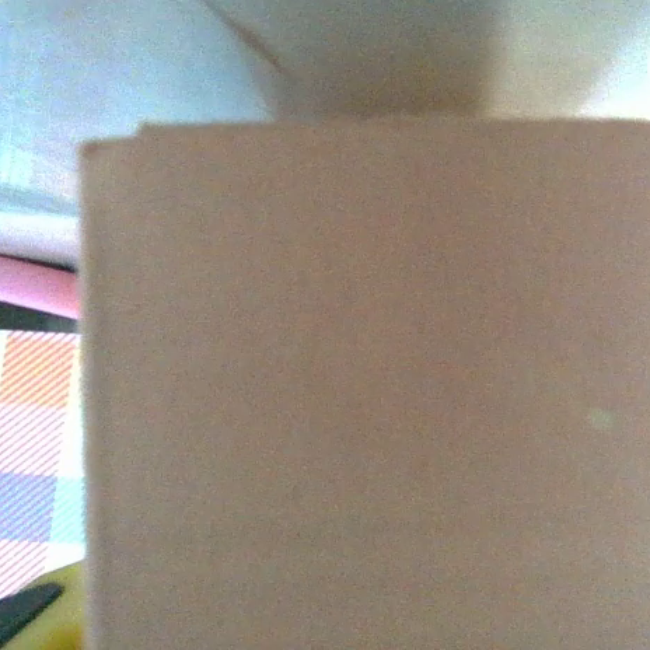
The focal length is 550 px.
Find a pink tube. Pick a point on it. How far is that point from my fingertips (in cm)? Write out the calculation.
Where the fingertips would meet: at (414, 523), depth ≈ 9.3 cm
Pink tube: at (6, 279), depth ≈ 28.7 cm
Forward = object depth - fingertip depth = 28.7 - 9.3 = 19.4 cm
Right of the fingertips ≈ -21.2 cm
Down from the fingertips ≈ -5.4 cm
Distance = √(forward² + right² + down²) = √(19.4² + (-21.2)² + (-5.4)²) = 29.2 cm
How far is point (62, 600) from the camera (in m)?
0.061
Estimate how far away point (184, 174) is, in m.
0.048
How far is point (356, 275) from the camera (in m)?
0.049
